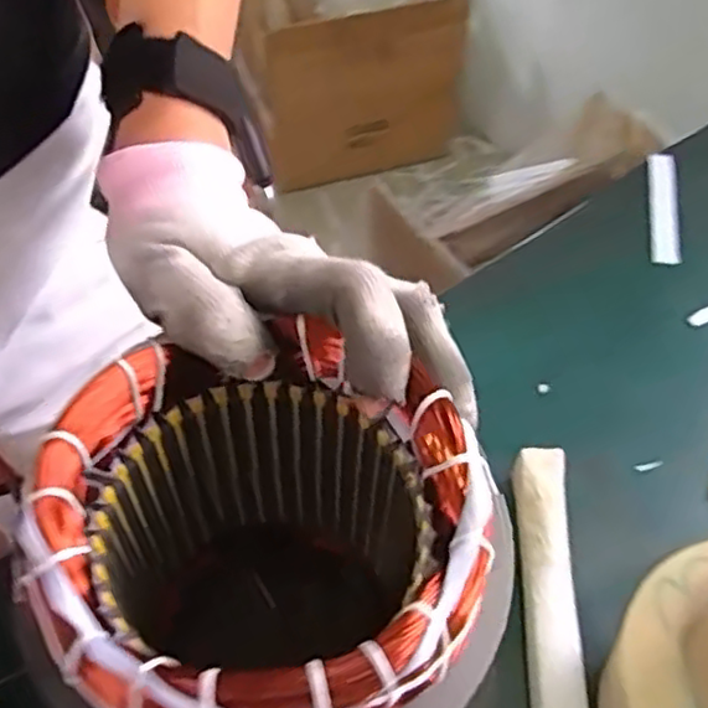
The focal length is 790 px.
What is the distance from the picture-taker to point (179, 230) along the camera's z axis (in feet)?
0.88

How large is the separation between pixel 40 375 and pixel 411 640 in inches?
12.10

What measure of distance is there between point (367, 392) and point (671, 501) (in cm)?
25.3

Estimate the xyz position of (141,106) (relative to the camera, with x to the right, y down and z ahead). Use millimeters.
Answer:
(-81, -94, 296)

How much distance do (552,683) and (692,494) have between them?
0.14 metres

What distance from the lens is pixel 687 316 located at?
503mm

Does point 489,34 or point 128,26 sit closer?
point 128,26

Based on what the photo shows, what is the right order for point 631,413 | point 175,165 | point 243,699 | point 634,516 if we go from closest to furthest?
1. point 243,699
2. point 175,165
3. point 634,516
4. point 631,413

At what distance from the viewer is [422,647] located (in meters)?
0.20

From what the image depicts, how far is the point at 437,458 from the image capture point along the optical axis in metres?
0.25

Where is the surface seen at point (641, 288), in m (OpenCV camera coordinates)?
(0.186, -0.042, 0.526)

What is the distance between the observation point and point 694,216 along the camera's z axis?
1.829ft

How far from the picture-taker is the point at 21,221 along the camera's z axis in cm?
36.0

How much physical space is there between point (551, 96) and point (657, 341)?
3.647ft

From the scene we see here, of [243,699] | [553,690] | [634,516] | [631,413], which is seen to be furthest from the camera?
[631,413]

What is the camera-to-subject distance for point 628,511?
16.42 inches

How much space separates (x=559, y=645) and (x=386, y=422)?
0.15 m

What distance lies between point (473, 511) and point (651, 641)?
0.12 meters

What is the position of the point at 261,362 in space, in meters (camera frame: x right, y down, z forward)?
(-0.030, 0.003, 0.253)

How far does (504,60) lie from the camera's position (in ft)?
5.26

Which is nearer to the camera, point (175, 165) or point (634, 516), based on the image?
point (175, 165)

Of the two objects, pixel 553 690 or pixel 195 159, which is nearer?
pixel 195 159

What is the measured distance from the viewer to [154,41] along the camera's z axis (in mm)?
294
